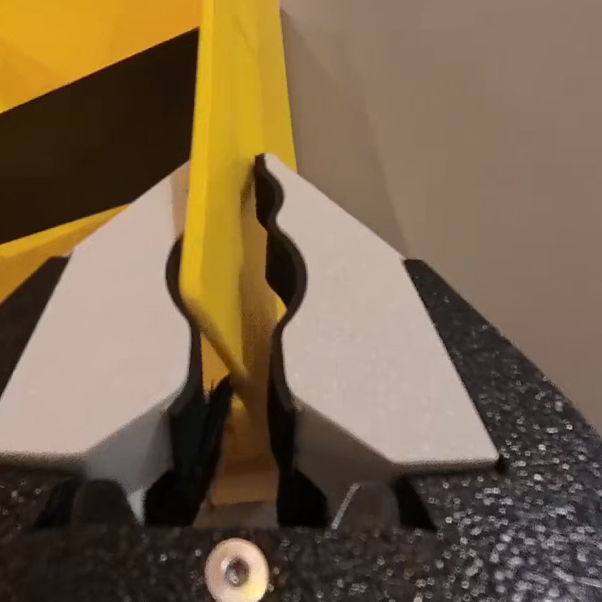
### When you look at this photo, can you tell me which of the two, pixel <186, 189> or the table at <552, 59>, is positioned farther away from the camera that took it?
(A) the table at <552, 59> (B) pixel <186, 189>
(A)

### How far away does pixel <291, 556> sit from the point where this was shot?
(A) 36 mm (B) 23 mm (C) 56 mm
(C)

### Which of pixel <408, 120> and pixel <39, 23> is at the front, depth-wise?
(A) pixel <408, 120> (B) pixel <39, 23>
(A)

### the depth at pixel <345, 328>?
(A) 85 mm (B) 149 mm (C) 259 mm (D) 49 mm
(A)

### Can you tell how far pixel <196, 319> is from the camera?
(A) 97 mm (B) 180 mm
(A)

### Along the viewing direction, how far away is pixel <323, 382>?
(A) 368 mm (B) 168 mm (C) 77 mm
(C)

